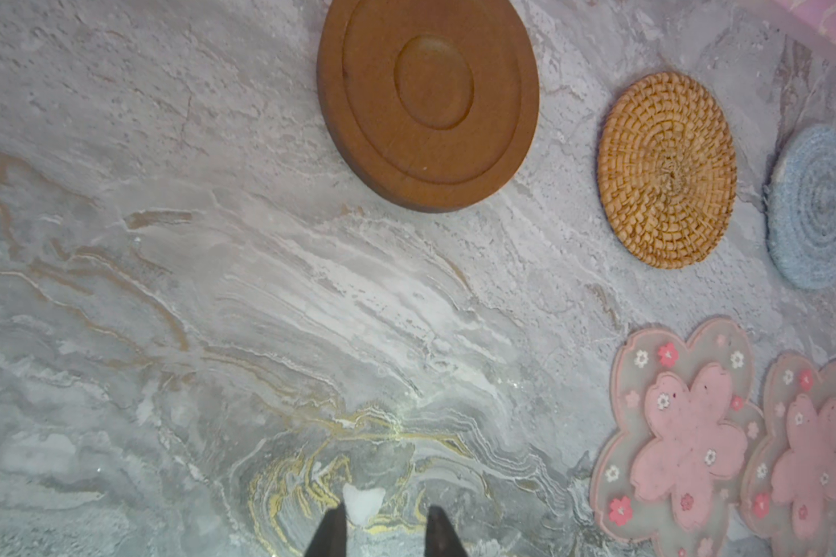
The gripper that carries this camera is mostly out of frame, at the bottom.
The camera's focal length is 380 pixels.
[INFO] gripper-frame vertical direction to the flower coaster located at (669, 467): down
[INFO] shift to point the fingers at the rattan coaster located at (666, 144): right by 169 mm, up by 66 mm
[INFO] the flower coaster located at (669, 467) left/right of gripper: right
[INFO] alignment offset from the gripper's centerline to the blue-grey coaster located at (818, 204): right by 304 mm, up by 28 mm
